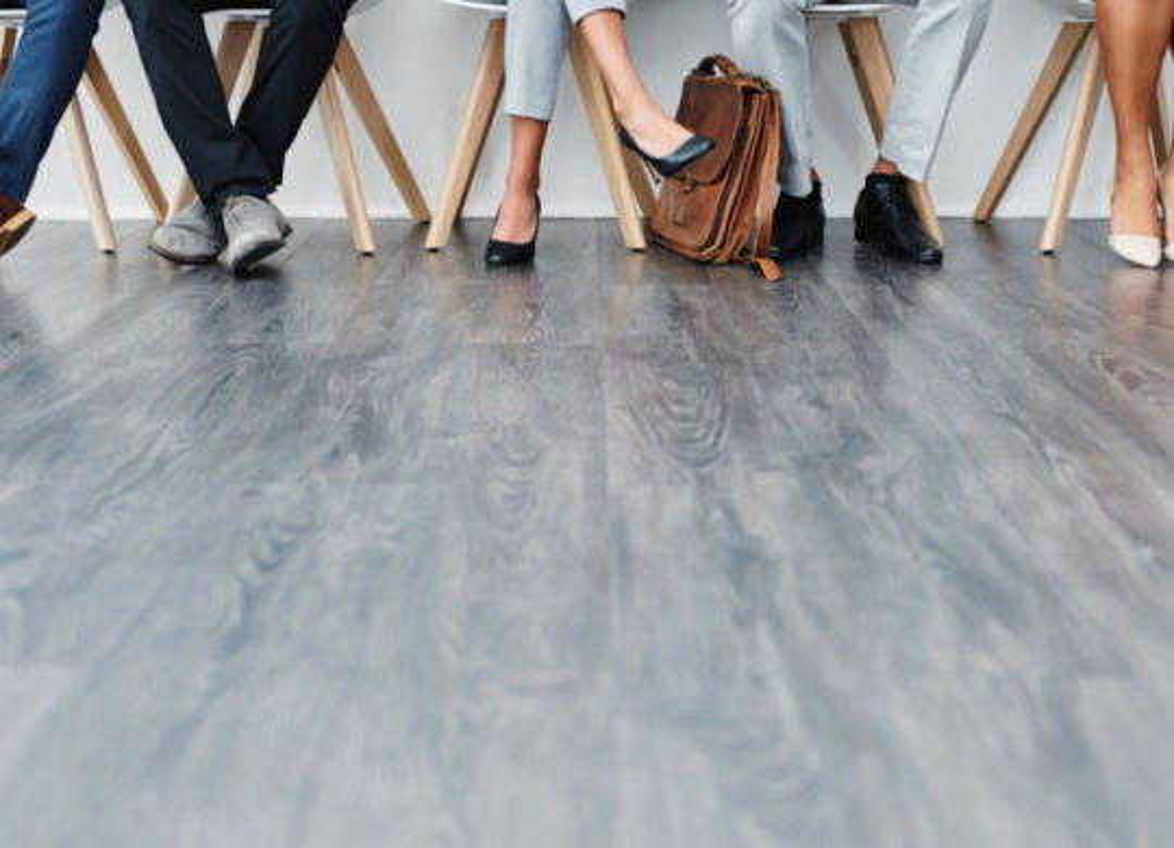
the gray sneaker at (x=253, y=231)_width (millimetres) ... 104
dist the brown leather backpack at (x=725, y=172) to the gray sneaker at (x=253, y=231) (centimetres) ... 82
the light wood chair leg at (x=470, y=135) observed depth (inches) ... 141
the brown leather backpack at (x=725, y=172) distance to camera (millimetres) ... 3360
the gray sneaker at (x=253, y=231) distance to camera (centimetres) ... 326
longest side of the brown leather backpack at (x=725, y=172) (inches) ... 14
